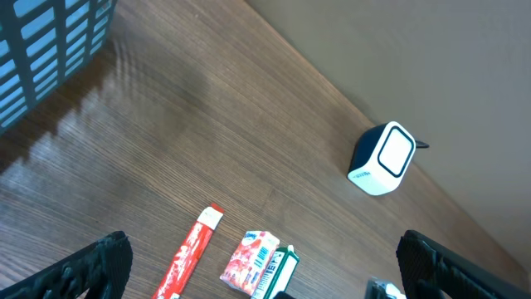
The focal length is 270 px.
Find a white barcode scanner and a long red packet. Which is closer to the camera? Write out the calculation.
White barcode scanner: at (384, 150), depth: about 49.1 cm
Long red packet: at (191, 250), depth: about 33.1 cm
Comparison: 33.1 < 49.1
Closer: long red packet
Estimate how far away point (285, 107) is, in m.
0.489
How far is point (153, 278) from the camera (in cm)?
31.0
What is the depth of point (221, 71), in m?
0.435
